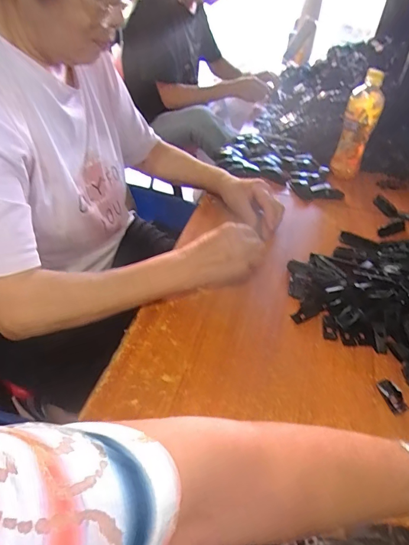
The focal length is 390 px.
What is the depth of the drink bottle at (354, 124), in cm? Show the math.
Endpoints: (379, 69), (337, 177)
True size ≈ 25.1 cm
Size in pixels = √((379 - 337)² + (177 - 69)²) = 116 px
Depth = focal length · true size / size in pixels = 390 · 25.1 / 116 = 84.4 cm
